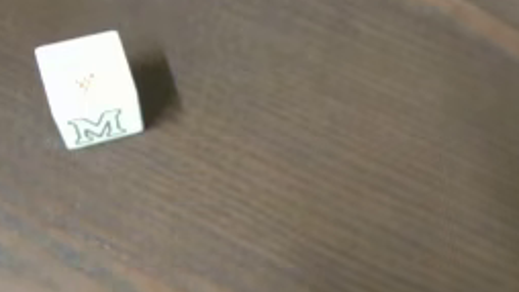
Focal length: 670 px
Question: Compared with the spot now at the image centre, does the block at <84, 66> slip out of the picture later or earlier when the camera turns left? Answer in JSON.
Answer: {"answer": "later"}

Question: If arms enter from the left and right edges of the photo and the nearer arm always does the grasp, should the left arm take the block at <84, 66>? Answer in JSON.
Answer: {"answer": "yes"}

